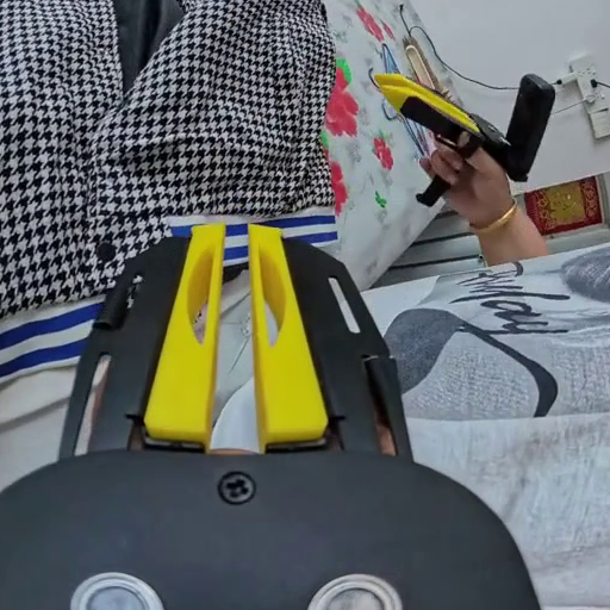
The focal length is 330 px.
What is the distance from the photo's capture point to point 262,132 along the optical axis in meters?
0.346

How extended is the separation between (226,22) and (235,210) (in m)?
0.219

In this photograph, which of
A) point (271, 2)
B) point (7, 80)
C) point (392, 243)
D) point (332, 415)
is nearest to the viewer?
point (332, 415)

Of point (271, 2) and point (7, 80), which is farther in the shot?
point (271, 2)

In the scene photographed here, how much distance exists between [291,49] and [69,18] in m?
0.279

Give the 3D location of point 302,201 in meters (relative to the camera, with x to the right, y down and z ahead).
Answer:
(-0.002, -0.141, 0.448)

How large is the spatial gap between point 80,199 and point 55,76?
12.8 centimetres

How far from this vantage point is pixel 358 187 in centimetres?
65.2

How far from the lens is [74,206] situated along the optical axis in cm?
24.2

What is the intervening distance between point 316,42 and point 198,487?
0.517 m

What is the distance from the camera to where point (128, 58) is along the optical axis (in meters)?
0.283

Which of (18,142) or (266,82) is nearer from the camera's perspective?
(18,142)

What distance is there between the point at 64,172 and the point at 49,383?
0.641 ft

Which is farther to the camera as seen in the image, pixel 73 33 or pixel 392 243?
pixel 392 243

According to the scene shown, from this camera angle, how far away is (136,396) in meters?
0.066

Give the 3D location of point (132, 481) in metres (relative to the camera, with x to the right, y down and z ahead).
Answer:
(-0.028, 0.032, 0.050)

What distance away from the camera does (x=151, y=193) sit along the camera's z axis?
285 millimetres

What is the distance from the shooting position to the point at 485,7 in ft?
3.325

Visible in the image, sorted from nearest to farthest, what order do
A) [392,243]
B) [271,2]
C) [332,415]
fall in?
[332,415]
[271,2]
[392,243]

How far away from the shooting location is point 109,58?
10.37 inches

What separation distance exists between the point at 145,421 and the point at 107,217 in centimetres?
26.4

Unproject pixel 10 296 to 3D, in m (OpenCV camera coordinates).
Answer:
(-0.231, 0.006, 0.201)

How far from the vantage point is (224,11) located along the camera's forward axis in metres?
0.265
